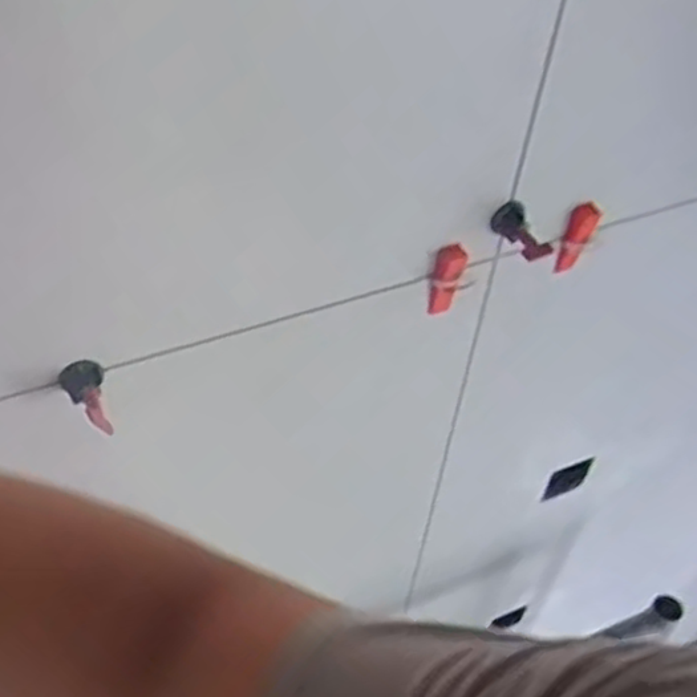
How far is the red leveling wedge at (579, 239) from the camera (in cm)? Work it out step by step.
Endpoints: (592, 202), (557, 273)
Actual size ~ 7.0 cm
Size in the image = sqrt((592 - 557)**2 + (273 - 202)**2) = 79 px
Focal length ~ 910 px
Distance = focal length * actual size / size in the image = 910 * 7.0 / 79 = 80.6 cm
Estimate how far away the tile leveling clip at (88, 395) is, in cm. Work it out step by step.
Endpoints: (62, 370), (113, 432)
Actual size ~ 5.9 cm
Size in the image = sqrt((113 - 62)**2 + (432 - 370)**2) = 80 px
Distance = focal length * actual size / size in the image = 910 * 5.9 / 80 = 67.1 cm
